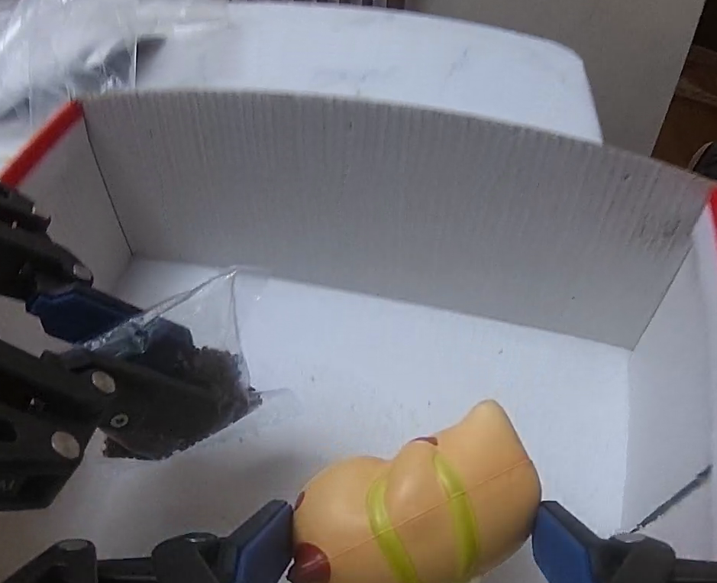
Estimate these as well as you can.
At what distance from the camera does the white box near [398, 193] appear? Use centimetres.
The camera is 23.5 centimetres from the white box near [398, 193].
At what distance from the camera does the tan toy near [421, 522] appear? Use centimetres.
The camera is 12.2 centimetres from the tan toy near [421, 522].
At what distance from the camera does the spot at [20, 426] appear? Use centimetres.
The camera is 9.8 centimetres from the spot at [20, 426].
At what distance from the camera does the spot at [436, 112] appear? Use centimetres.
The camera is 20.4 centimetres from the spot at [436, 112].
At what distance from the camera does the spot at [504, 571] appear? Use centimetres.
The camera is 19.3 centimetres from the spot at [504, 571].
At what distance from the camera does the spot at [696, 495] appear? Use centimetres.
The camera is 14.2 centimetres from the spot at [696, 495].
